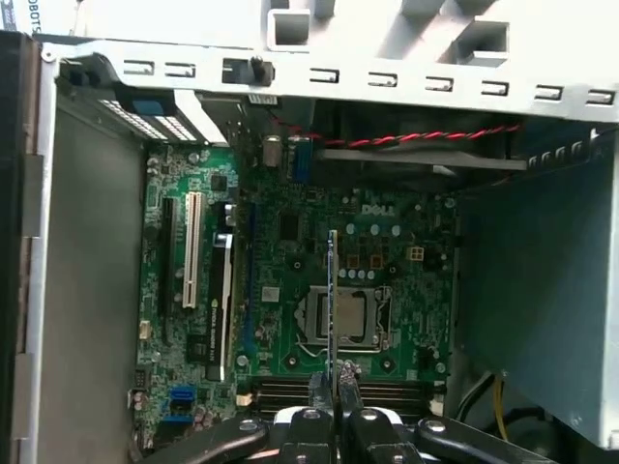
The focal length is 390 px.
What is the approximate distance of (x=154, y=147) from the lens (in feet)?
0.970

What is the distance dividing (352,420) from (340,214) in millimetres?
208

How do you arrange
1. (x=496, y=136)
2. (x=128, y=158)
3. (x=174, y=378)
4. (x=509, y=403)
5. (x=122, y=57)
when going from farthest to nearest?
(x=509, y=403) → (x=174, y=378) → (x=128, y=158) → (x=496, y=136) → (x=122, y=57)

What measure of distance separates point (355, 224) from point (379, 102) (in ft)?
0.536

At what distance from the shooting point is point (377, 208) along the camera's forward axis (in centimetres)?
30.4

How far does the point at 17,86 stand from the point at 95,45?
3.2 centimetres

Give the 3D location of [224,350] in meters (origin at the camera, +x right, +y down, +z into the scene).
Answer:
(-0.049, 0.067, 0.227)

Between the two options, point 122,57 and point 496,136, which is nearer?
point 122,57

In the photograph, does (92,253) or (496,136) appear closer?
(496,136)

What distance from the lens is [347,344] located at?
0.978 ft

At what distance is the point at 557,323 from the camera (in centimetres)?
19.5

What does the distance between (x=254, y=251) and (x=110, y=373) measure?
0.427 ft

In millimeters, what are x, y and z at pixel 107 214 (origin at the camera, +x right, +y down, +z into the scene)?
(-130, -15, 247)

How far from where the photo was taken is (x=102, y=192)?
0.240 meters

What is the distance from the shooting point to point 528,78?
0.481 ft

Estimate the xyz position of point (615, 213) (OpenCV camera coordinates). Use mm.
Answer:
(133, -10, 163)

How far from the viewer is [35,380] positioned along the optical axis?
14.5 centimetres

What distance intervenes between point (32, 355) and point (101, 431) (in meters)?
0.136

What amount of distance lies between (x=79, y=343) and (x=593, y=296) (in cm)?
26.9

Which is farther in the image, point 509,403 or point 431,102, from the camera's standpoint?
point 509,403

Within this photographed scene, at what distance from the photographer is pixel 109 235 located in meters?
0.251

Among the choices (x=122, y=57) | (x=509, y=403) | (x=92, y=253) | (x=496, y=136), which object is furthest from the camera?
(x=509, y=403)

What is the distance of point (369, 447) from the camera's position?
0.090 m
